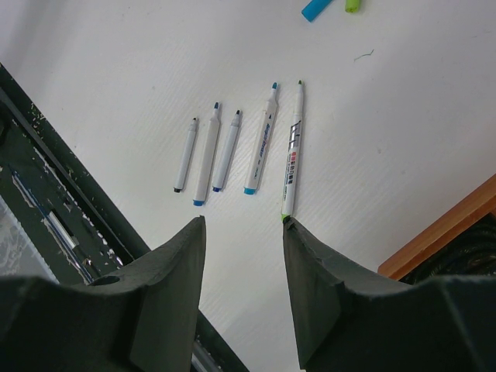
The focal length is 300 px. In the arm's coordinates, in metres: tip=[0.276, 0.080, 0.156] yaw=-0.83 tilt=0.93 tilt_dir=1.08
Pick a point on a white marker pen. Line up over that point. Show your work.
White marker pen: pixel (252, 181)
Spot straight below the gripper: (309, 200)
Error right in the image ≈ -0.055 m
Error up in the image ≈ 0.017 m
Image right, in the arm's axes = (cos(yaw), sin(yaw)) = (cos(-0.83), sin(-0.83)) = (0.675, -0.738)
Image up, in the arm's axes = (-sin(yaw), cos(yaw)) = (0.738, 0.675)
Move = error right · image right + error up · image up = -0.055 · (0.675, -0.738) + 0.017 · (0.738, 0.675) = (-0.025, 0.052) m
Target = tip + move = (0.276, 0.080) + (-0.025, 0.052) = (0.251, 0.132) m
Length of the move = √((-0.025)² + 0.052²) = 0.058 m
Lined up before the move (within 0.02 m)? 0.058 ≥ 0.02, so no
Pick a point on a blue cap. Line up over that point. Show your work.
Blue cap: pixel (311, 11)
Spot straight below the gripper: (309, 200)
Error right in the image ≈ 0.004 m
Error up in the image ≈ 0.171 m
Image right, in the arm's axes = (cos(yaw), sin(yaw)) = (cos(-0.83), sin(-0.83)) = (0.675, -0.738)
Image up, in the arm's axes = (-sin(yaw), cos(yaw)) = (0.738, 0.675)
Move = error right · image right + error up · image up = 0.004 · (0.675, -0.738) + 0.171 · (0.738, 0.675) = (0.129, 0.112) m
Target = tip + move = (0.276, 0.080) + (0.129, 0.112) = (0.405, 0.192) m
Length of the move = √(0.129² + 0.112²) = 0.171 m
Lined up before the move (within 0.02 m)? 0.171 ≥ 0.02, so no
